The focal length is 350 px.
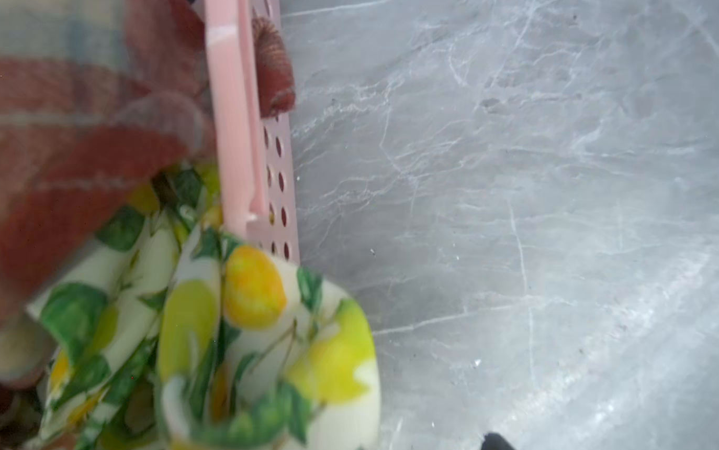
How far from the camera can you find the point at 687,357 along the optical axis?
0.148 m

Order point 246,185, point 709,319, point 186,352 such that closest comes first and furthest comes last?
point 186,352
point 246,185
point 709,319

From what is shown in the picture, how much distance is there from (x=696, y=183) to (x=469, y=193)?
89mm

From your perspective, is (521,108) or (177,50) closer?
(177,50)

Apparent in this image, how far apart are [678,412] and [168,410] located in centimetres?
19.6

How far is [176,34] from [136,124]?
40 mm

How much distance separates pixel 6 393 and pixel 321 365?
0.537 feet

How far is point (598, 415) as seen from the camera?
15.3 cm

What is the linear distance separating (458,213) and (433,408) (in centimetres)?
8.9

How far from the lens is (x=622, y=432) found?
15.1 centimetres

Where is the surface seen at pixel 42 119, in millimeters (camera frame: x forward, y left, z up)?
(72, 66, 20)

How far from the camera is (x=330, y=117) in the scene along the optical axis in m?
0.182

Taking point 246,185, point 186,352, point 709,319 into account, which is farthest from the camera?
point 709,319

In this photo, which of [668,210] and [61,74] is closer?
[61,74]

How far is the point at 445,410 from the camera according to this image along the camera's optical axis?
16.5 centimetres

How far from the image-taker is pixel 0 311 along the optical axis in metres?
0.081

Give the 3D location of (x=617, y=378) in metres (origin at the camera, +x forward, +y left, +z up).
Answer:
(0.153, -0.112, -0.063)

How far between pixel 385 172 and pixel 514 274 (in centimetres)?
7.5

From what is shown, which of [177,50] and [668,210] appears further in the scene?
[668,210]

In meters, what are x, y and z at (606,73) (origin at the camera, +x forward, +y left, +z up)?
(0.160, -0.106, 0.060)

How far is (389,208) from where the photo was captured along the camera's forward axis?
175mm

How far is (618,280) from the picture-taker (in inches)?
6.08

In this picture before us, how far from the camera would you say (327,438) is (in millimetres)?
60
